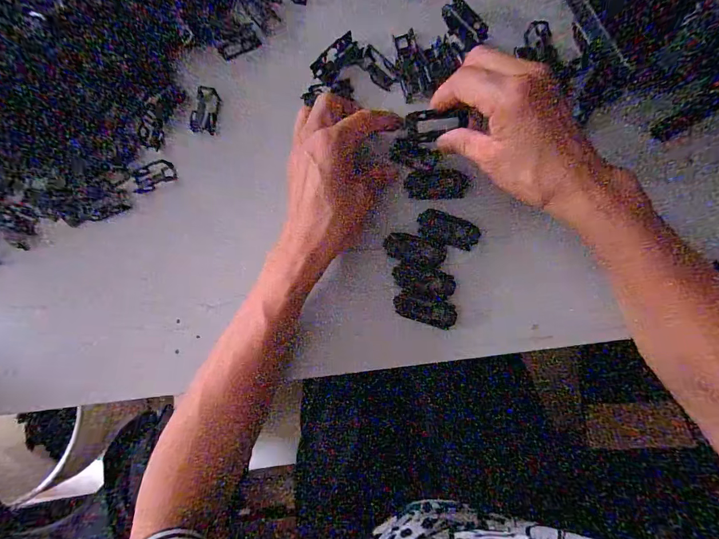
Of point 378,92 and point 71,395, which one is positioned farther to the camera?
point 71,395

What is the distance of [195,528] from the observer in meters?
0.228

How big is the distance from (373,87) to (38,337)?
0.440 metres

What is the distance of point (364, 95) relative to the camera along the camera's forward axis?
0.325 meters

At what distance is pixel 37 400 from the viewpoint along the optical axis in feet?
1.367

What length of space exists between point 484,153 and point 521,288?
11.8 centimetres

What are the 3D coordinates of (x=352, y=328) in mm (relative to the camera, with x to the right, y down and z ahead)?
(-6, 52, 322)

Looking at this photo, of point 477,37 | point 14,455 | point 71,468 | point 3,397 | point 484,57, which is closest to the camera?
point 484,57

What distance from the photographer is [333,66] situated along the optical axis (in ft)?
1.075

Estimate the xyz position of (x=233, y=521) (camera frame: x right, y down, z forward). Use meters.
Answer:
(-0.081, 0.163, 0.239)

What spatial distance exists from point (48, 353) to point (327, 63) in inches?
17.06

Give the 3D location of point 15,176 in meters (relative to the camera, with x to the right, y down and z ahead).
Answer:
(-0.324, -0.088, 0.348)

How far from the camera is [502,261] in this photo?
1.010 feet

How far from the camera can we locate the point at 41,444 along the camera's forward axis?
765 millimetres

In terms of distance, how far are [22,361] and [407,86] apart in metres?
0.489

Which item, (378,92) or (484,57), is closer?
(484,57)

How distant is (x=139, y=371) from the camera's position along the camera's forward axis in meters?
0.485

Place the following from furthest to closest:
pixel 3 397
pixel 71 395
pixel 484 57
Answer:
1. pixel 71 395
2. pixel 3 397
3. pixel 484 57

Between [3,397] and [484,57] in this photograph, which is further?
[3,397]

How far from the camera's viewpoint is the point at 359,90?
0.326 m

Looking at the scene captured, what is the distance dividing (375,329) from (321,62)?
0.241m

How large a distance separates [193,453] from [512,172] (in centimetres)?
28.0

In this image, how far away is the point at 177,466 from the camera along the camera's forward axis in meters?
0.245
